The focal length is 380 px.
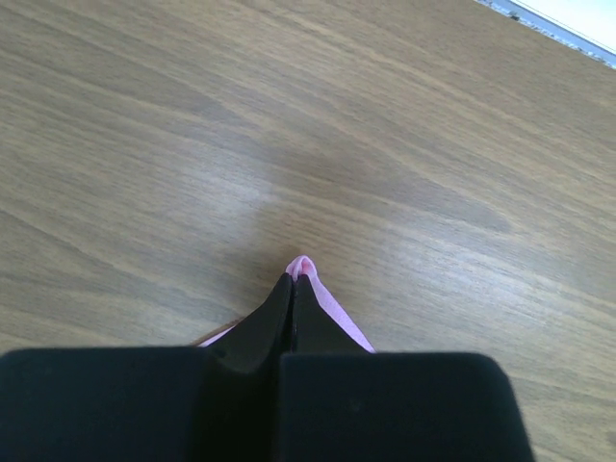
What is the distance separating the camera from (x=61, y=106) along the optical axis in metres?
0.139

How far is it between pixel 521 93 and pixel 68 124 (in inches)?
6.81

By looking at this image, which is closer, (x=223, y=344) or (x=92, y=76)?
(x=223, y=344)

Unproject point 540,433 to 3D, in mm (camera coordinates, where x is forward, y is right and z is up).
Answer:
(167, 103, -89)

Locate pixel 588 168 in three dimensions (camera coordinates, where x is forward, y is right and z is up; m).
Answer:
(0.149, 0.111, 0.027)

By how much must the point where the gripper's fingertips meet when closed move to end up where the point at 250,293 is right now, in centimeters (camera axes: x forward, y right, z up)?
(0.3, -1.8, -0.4)

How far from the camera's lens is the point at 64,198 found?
0.144 meters

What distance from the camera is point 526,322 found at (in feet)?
0.520

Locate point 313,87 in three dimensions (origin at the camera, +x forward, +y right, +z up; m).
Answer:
(0.141, 0.001, 0.056)

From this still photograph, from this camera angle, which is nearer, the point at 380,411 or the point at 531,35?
the point at 380,411

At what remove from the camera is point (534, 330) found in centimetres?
15.9

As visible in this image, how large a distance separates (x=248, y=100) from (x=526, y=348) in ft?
0.505

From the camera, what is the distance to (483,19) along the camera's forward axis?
139 mm

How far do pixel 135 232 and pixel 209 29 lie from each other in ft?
0.267

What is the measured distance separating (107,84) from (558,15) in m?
0.172

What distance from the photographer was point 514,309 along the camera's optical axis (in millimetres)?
157

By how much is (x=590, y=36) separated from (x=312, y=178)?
0.120 m

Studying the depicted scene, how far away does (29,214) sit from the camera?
0.145 metres

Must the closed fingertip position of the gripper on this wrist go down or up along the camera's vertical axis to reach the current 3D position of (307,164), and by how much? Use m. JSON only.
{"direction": "up", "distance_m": 0.046}

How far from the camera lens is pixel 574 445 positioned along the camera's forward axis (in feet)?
0.553

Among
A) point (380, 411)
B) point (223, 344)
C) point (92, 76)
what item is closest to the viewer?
point (380, 411)

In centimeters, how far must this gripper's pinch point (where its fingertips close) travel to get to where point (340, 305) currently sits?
2.1

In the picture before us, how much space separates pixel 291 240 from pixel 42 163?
9.9 centimetres

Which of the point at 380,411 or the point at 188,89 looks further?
the point at 188,89

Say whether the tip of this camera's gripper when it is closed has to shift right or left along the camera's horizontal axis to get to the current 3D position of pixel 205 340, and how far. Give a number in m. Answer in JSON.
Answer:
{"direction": "left", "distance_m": 0.037}

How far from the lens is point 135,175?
0.144 meters

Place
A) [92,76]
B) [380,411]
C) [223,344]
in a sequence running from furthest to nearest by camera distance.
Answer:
1. [92,76]
2. [223,344]
3. [380,411]
